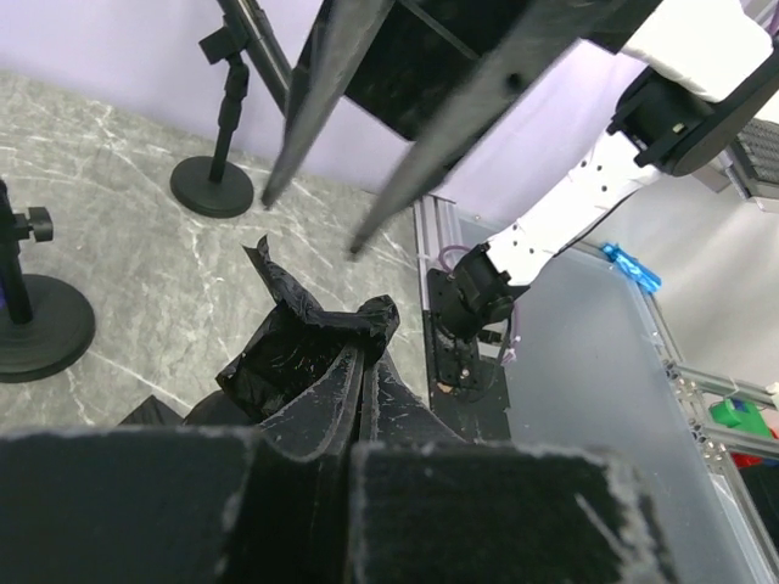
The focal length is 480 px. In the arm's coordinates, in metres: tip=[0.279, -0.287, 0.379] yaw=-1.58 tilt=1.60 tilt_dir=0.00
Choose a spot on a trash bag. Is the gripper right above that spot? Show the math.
Trash bag: pixel (301, 337)
Where the gripper would land: (220, 572)
Error right in the image ~ -0.018 m (measured parallel to the ground, though from here the point appears right of the landing spot)
Error up in the image ~ 0.012 m
Image right, in the arm's axes = (cos(yaw), sin(yaw)) = (cos(-1.58), sin(-1.58)) = (-0.009, -1.000)
Image up, in the arm's axes = (-sin(yaw), cos(yaw)) = (1.000, -0.009)
Move = error right * image right + error up * image up = -0.018 * (-0.009, -1.000) + 0.012 * (1.000, -0.009) = (0.012, 0.018) m
Goal = tip + move = (0.279, -0.287) + (0.012, 0.018) = (0.291, -0.269) m
Distance to move = sqrt(0.012**2 + 0.018**2) = 0.022 m
Lined up (within 0.02 m)? 0.022 >= 0.02, so no
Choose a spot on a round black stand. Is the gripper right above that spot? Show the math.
Round black stand: pixel (41, 347)
Where the gripper would land: (220, 572)
Error right in the image ~ -0.204 m
Error up in the image ~ 0.161 m
Image right, in the arm's axes = (cos(yaw), sin(yaw)) = (cos(-1.58), sin(-1.58)) = (-0.009, -1.000)
Image up, in the arm's axes = (-sin(yaw), cos(yaw)) = (1.000, -0.009)
Move = error right * image right + error up * image up = -0.204 * (-0.009, -1.000) + 0.161 * (1.000, -0.009) = (0.163, 0.203) m
Goal = tip + move = (0.279, -0.287) + (0.163, 0.203) = (0.442, -0.084) m
Distance to move = sqrt(0.163**2 + 0.203**2) = 0.260 m
Lined up (within 0.02 m)? 0.260 >= 0.02, so no
